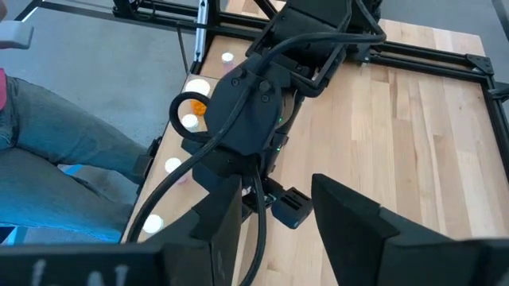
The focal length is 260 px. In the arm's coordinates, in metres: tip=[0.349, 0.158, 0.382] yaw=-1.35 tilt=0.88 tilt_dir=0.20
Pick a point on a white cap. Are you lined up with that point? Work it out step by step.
White cap: pixel (153, 226)
Spot straight below the gripper: (256, 263)
Gap right in the picture ≈ -0.153 m
Gap up in the picture ≈ 0.039 m
Picture right, in the arm's axes = (cos(yaw), sin(yaw)) = (cos(-1.35), sin(-1.35)) = (0.219, -0.976)
Picture up, in the arm's axes = (-sin(yaw), cos(yaw)) = (0.976, 0.219)
Move = gap right * picture right + gap up * picture up = -0.153 * (0.219, -0.976) + 0.039 * (0.976, 0.219) = (0.005, 0.158) m
New position = tip + move = (0.349, 0.158) + (0.005, 0.158) = (0.354, 0.316) m
Length of the move = sqrt(0.005^2 + 0.158^2) = 0.158 m
Lined up (within 0.02 m)? 0.158 >= 0.02, so no
